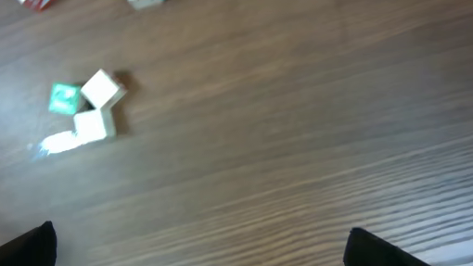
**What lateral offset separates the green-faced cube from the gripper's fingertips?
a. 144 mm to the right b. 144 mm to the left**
b.

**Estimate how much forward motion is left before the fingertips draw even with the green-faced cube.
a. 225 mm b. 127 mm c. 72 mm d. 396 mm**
a.

